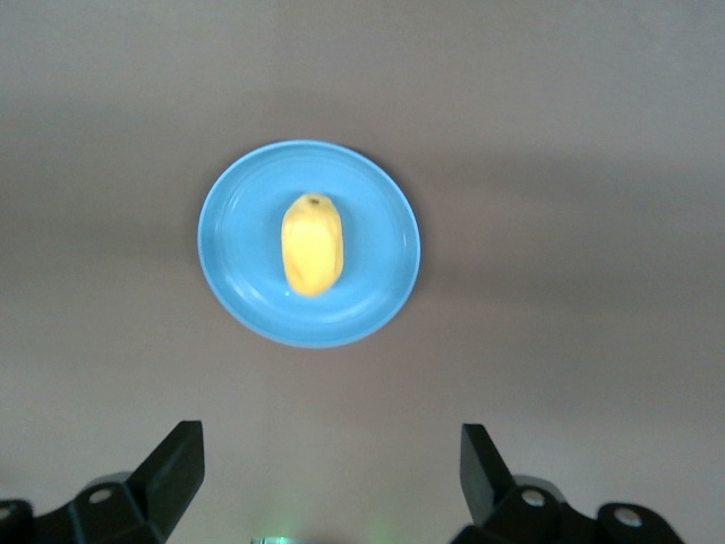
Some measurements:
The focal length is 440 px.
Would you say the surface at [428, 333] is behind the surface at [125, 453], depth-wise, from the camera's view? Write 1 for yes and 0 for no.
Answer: 0
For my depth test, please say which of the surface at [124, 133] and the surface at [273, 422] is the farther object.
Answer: surface at [273, 422]
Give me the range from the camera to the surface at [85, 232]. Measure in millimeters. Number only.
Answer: 415
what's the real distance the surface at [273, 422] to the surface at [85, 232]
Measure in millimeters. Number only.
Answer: 281
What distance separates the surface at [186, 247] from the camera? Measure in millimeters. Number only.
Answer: 418
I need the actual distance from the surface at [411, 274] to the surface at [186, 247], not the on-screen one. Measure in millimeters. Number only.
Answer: 216
